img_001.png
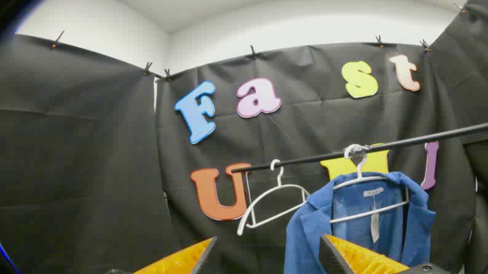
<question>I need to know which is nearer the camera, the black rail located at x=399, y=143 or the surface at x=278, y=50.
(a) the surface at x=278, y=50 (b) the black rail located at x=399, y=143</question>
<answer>b</answer>
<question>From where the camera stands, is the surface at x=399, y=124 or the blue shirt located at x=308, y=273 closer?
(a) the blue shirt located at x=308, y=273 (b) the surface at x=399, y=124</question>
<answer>a</answer>
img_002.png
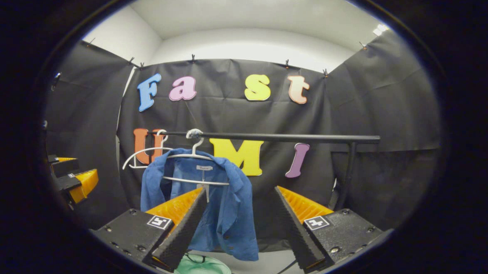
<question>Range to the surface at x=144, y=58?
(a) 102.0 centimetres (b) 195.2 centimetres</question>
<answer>a</answer>
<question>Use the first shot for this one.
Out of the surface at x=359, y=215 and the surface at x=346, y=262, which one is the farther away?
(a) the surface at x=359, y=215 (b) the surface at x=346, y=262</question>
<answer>a</answer>
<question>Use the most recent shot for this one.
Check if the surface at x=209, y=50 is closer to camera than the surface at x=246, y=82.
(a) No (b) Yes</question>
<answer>a</answer>
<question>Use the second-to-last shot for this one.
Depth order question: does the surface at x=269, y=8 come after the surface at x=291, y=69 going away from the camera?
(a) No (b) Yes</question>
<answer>b</answer>
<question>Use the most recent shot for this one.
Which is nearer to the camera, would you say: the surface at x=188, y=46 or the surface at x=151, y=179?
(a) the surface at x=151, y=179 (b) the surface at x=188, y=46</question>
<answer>a</answer>
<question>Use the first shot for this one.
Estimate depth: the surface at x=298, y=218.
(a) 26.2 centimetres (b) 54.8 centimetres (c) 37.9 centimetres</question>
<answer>c</answer>
